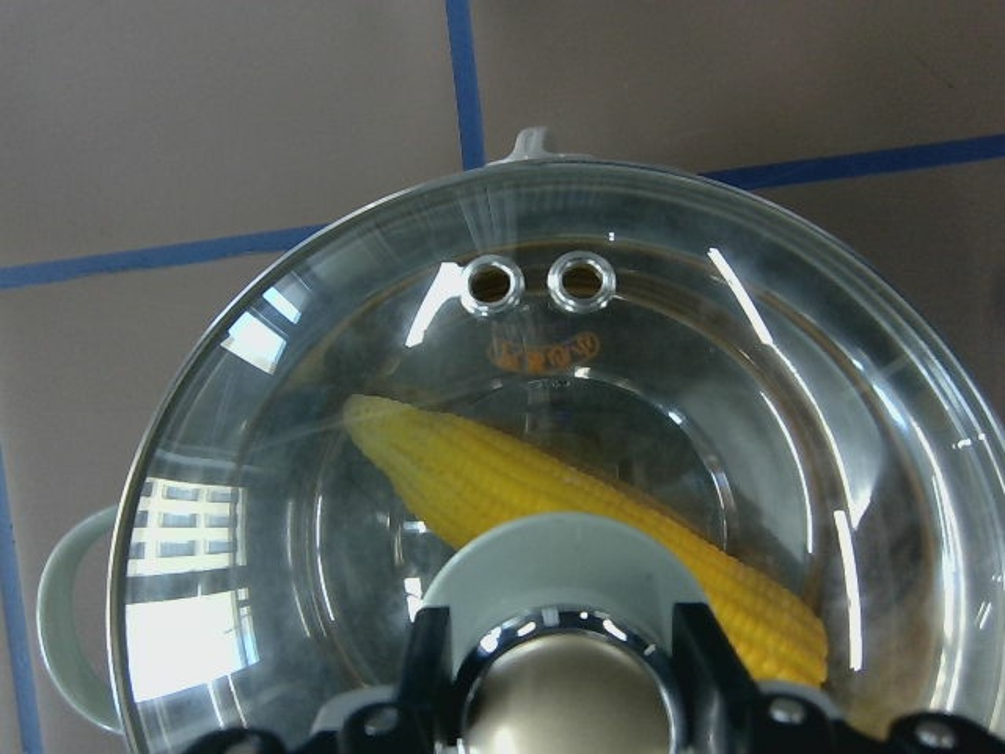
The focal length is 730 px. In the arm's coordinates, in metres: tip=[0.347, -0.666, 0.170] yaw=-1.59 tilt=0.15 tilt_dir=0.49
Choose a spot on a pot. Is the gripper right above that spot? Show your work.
Pot: pixel (650, 322)
Spot straight below the gripper: (561, 645)
Offset right in the picture ~ 0.032 m
Offset up in the picture ~ 0.081 m
Picture right, in the arm's axes = (cos(yaw), sin(yaw)) = (cos(-1.59), sin(-1.59)) = (-0.019, -1.000)
Picture up, in the arm's axes = (-sin(yaw), cos(yaw)) = (1.000, -0.019)
Move = offset right * picture right + offset up * picture up = 0.032 * (-0.019, -1.000) + 0.081 * (1.000, -0.019) = (0.080, -0.034) m
Goal = tip + move = (0.347, -0.666) + (0.080, -0.034) = (0.427, -0.700) m
Length of the move = sqrt(0.080**2 + (-0.034)**2) = 0.087 m
Lined up (within 0.02 m)? 0.087 >= 0.02, so no
